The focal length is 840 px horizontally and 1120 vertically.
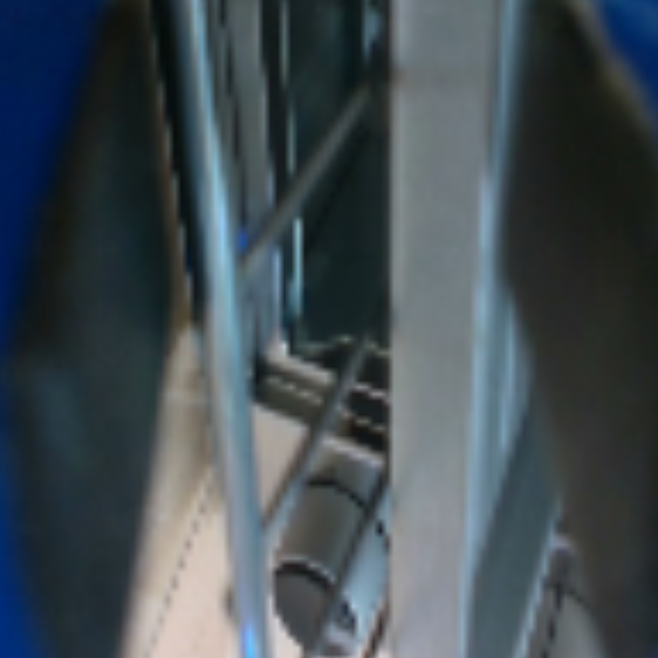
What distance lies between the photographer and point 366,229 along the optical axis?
0.858 feet

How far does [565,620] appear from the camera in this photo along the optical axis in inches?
8.85

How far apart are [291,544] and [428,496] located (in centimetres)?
13.6

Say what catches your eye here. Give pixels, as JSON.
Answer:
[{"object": "handle", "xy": [222, 298]}]

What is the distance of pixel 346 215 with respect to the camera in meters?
0.264

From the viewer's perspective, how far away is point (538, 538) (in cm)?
19.1

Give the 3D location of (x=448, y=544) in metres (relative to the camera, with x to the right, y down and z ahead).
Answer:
(0.016, 0.022, 0.114)

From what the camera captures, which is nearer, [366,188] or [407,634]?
[407,634]

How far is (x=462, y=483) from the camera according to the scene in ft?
0.357

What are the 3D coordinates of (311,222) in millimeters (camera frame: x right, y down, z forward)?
(-5, -24, 259)

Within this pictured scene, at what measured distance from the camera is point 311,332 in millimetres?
247

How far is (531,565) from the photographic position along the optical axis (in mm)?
188

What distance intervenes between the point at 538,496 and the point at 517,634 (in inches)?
0.97

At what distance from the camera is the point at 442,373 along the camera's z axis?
10.3 centimetres

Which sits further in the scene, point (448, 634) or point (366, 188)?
point (366, 188)

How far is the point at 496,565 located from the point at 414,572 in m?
0.073
